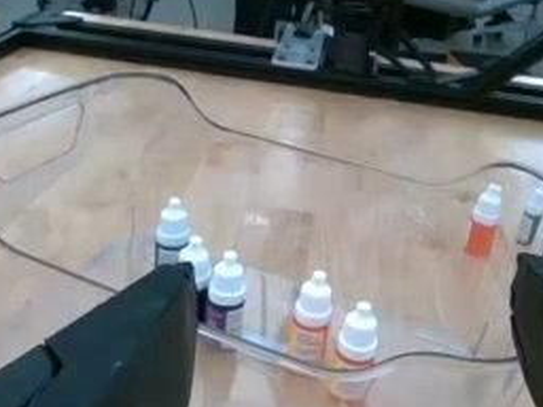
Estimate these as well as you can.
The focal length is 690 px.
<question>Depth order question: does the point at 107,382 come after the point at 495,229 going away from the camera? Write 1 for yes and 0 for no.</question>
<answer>0</answer>
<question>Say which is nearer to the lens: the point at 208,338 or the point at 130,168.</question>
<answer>The point at 208,338, it seems.</answer>
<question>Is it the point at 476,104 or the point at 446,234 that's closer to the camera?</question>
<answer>The point at 446,234.</answer>
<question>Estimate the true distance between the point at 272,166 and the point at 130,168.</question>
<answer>It comes to 11.3 cm.</answer>
